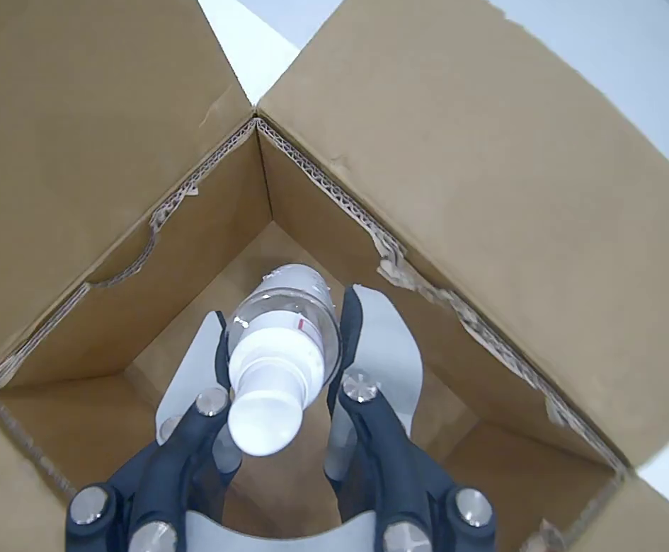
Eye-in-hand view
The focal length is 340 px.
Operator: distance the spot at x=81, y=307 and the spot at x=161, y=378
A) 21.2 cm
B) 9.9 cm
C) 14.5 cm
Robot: C
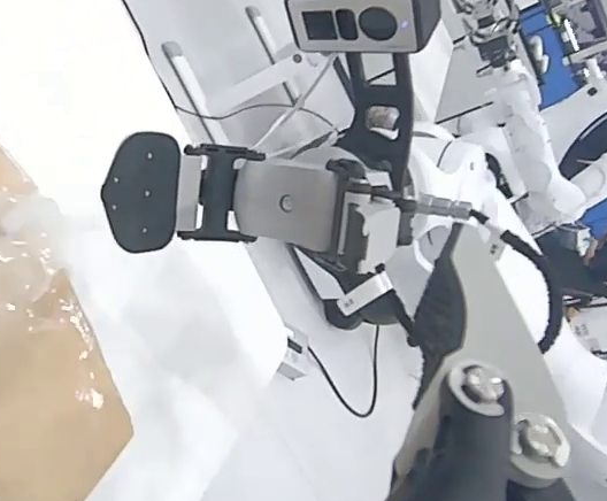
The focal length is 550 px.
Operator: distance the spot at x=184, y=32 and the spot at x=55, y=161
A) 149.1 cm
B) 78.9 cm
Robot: A
